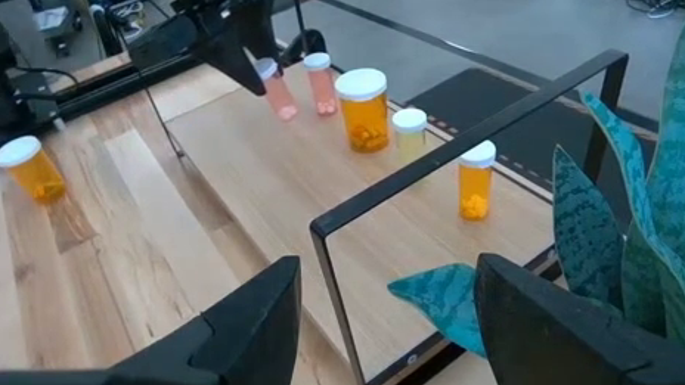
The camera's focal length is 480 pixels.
Identify whichever of the surface at (241,370) and the surface at (656,12) lies farther from the camera.
the surface at (656,12)
How much depth separates the surface at (101,255) from the surface at (470,25) (meters)?
approximately 2.238 meters
Check: the surface at (154,109) nearer than 0.5 meters to camera?
no
Estimate the camera's range to the surface at (625,47). I need it in meters.
approximately 2.257 meters
